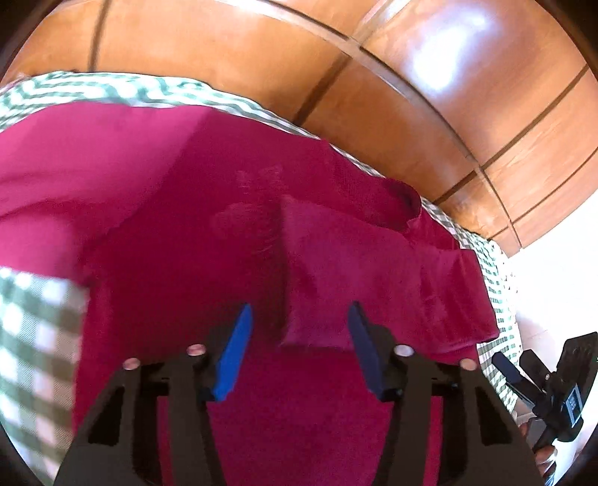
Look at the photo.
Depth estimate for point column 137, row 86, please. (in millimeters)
159 millimeters from the camera.
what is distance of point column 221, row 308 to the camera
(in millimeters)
Approximately 114 millimeters.
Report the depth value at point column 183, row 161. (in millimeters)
Approximately 139 millimeters.
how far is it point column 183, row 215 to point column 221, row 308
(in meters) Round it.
I get 0.06 meters.
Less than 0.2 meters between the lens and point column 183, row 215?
Yes.
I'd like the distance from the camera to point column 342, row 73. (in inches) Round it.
Point column 342, row 73 sits about 10 inches away.
